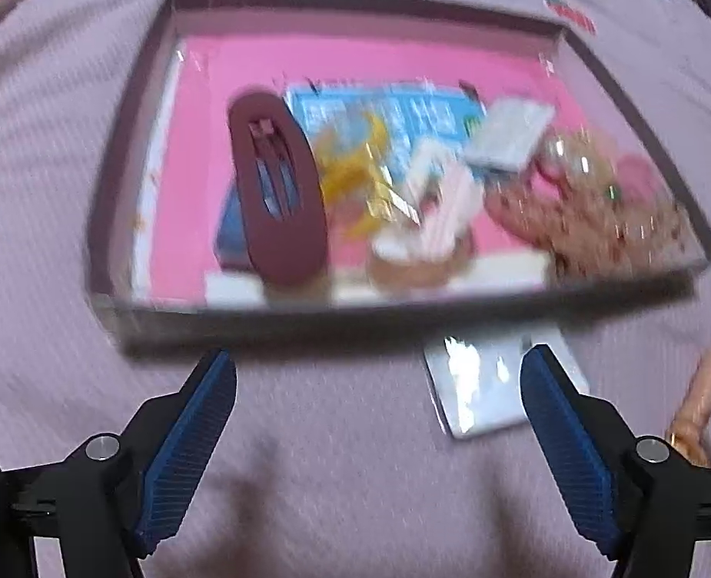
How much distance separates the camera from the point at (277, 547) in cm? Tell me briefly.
The camera is 14.8 centimetres from the point at (277, 547).
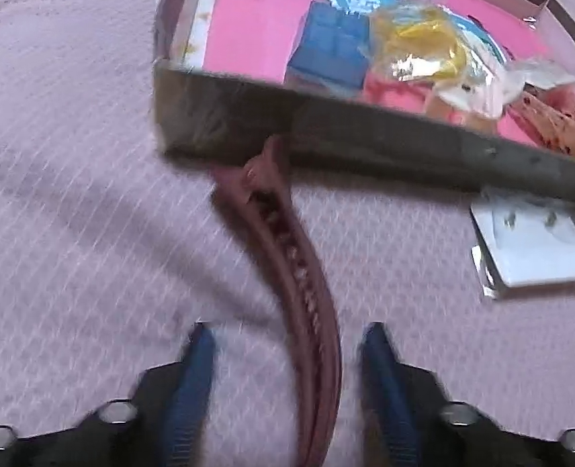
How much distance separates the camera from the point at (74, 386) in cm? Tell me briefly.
The camera is 9.7 centimetres from the point at (74, 386).
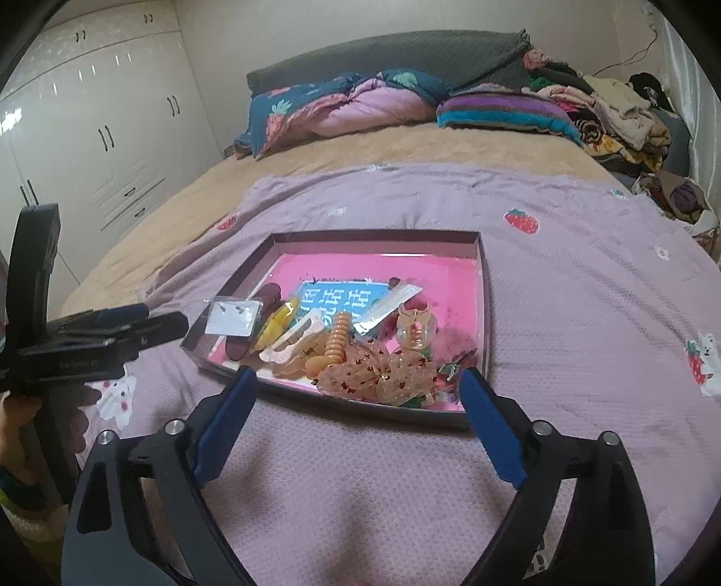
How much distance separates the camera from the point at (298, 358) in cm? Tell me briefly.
The camera is 24.0 centimetres from the point at (298, 358).
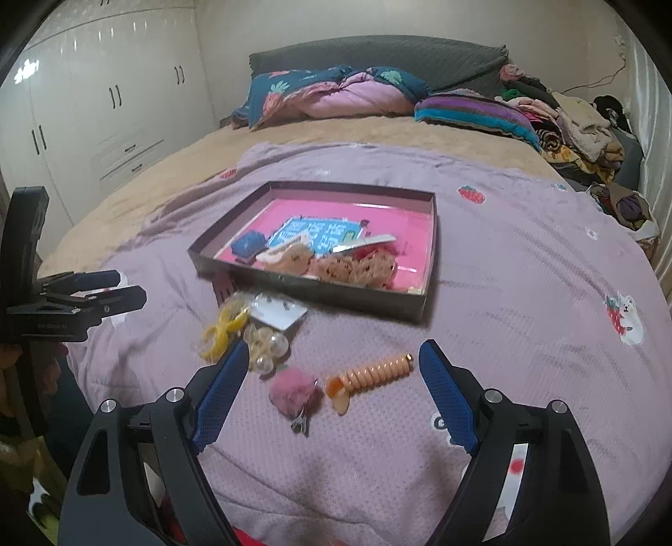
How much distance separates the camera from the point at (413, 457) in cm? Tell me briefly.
The camera is 14.9 centimetres from the point at (413, 457).
